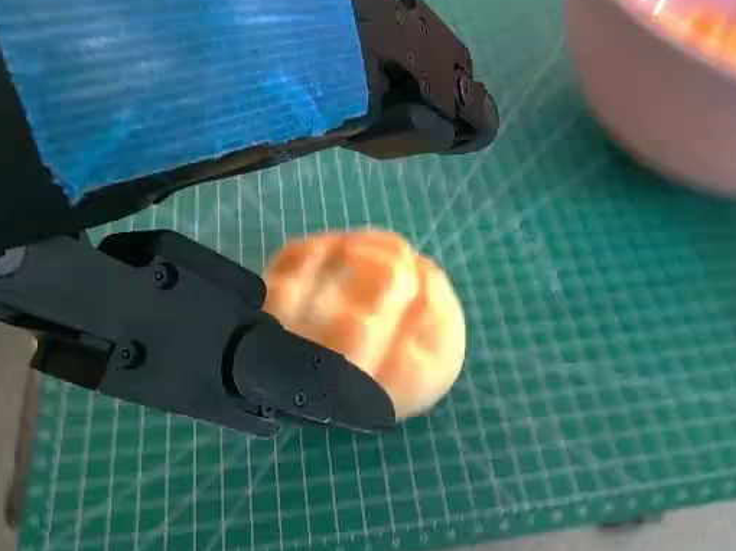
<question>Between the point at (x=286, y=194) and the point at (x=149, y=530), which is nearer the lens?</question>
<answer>point at (x=149, y=530)</answer>
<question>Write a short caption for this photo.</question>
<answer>Robot gripper reaching for bread</answer>
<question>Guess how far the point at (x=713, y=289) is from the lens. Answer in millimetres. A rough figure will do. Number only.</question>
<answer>249</answer>
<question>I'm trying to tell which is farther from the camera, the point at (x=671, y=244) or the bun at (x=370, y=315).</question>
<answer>point at (x=671, y=244)</answer>
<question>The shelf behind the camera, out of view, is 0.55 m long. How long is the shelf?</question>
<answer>The shelf is 0.55 m long.</answer>
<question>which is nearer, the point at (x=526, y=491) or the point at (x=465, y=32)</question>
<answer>point at (x=526, y=491)</answer>
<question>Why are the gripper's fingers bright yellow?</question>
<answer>The gripper's fingers aren't yellow; they are black.</answer>
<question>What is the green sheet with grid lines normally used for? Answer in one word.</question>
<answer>Cutting</answer>
